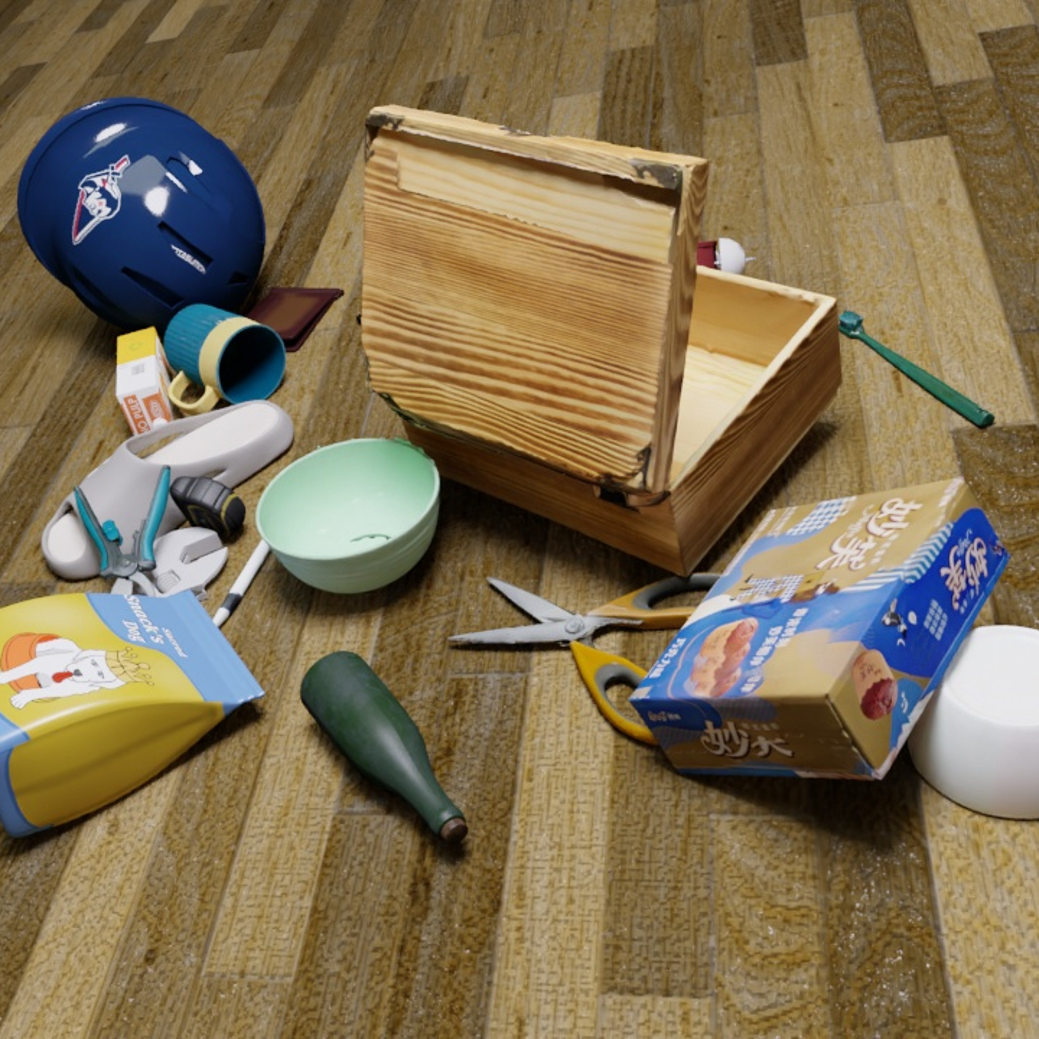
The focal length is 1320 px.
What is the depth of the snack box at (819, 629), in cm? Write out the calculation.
Opposite edges: (959, 478), (737, 774)
Physical size ≈ 23.5 cm
Size in the image = √((959 − 737)² + (774 − 478)²) = 370 px
Distance = focal length × physical size ÷ size in the image = 1320 × 23.5 ÷ 370 = 83.8 cm
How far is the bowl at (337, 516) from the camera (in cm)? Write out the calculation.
Opposite edges: (255, 516), (438, 516)
Physical size ≈ 14.9 cm
Size in the image = 438 − 255 = 183 px
Distance = focal length × physical size ÷ size in the image = 1320 × 14.9 ÷ 183 = 107.5 cm
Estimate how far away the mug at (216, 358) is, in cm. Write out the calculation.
Opposite edges: (163, 349), (286, 350)
Physical size ≈ 12.4 cm
Size in the image = √((286 − 163)² + (350 − 349)²) = 123 px
Distance = focal length × physical size ÷ size in the image = 1320 × 12.4 ÷ 123 = 133.1 cm
